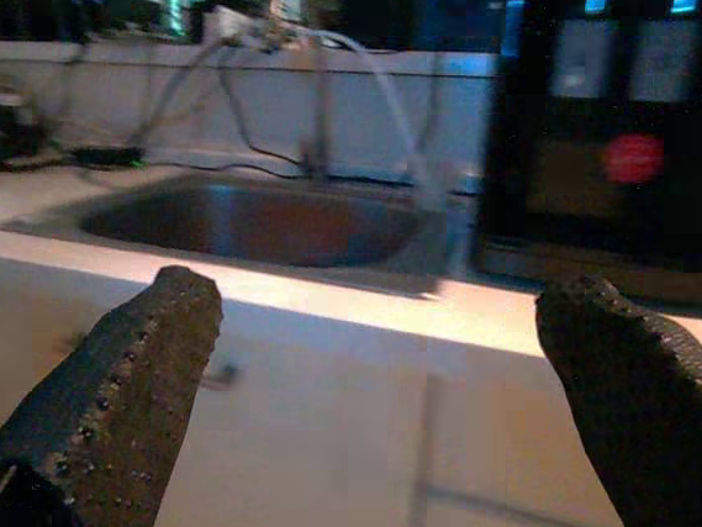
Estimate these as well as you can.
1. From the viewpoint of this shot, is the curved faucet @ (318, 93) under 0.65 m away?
Nope.
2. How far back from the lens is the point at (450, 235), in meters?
Estimated at 0.603 m.
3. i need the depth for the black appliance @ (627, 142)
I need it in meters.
Somewhere near 0.453 m.
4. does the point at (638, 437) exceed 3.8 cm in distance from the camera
Yep.
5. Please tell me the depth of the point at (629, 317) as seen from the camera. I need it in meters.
It's 0.077 m away.
